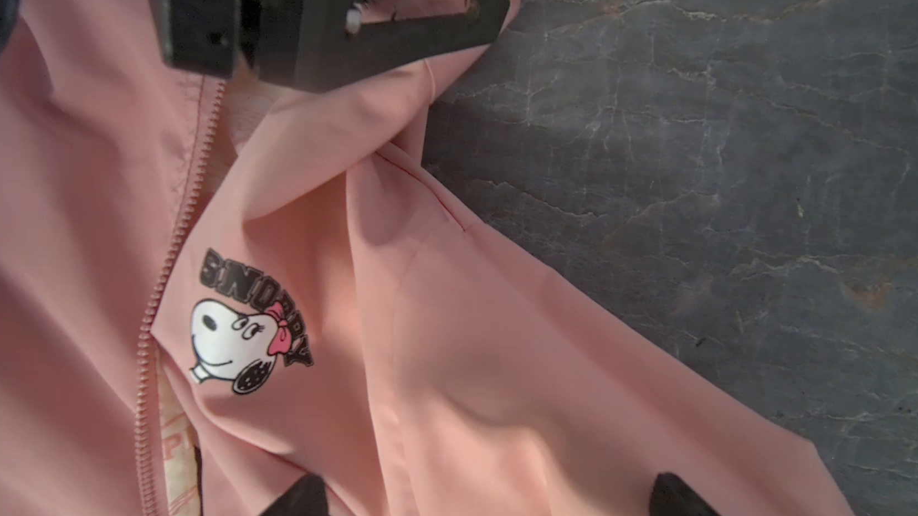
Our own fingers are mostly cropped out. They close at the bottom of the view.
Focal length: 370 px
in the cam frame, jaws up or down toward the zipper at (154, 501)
down
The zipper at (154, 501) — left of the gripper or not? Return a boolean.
True
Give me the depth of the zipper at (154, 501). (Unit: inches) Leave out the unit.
7.2
